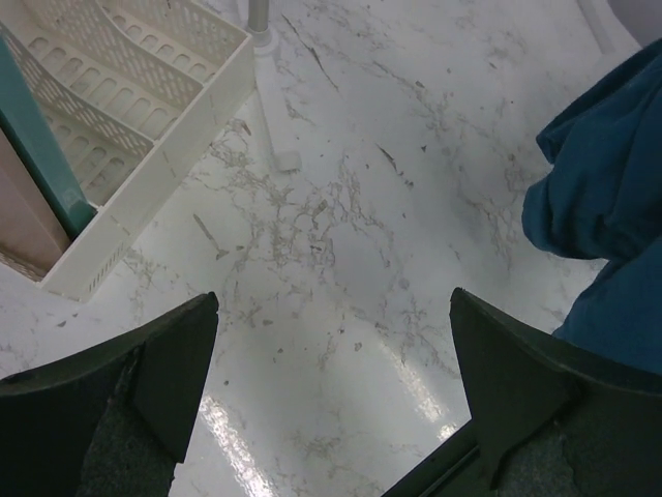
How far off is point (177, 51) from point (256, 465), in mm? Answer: Just about 496 mm.
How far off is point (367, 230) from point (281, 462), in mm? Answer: Just about 272 mm.
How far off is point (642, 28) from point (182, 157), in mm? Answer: Just about 796 mm.
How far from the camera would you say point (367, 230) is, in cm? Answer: Somewhere near 49.6 cm.
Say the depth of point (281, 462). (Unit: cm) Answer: Depth: 41.2 cm.
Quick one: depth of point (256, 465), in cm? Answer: Roughly 40.7 cm.
